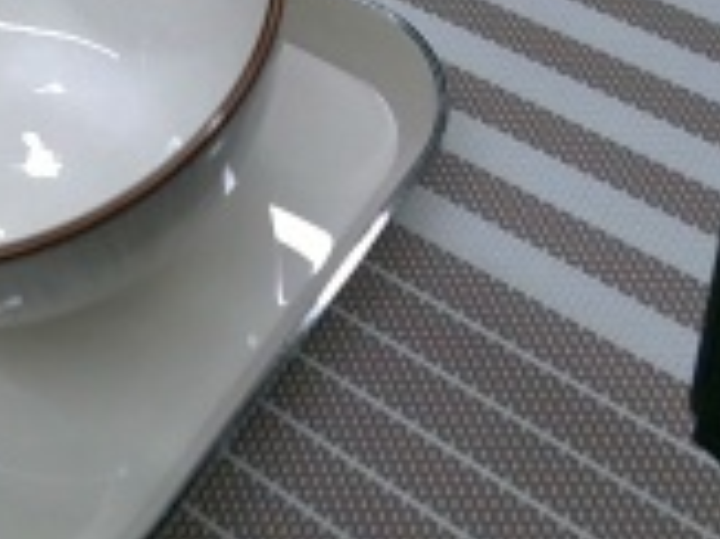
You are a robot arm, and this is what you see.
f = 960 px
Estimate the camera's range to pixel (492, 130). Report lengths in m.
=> 0.231 metres
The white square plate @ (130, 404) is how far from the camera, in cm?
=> 19.3 centimetres
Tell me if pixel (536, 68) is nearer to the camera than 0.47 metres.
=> yes
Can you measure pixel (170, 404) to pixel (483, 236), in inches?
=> 3.0 inches
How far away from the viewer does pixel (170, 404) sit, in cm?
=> 19.3 centimetres
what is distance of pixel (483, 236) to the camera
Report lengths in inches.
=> 8.6 inches
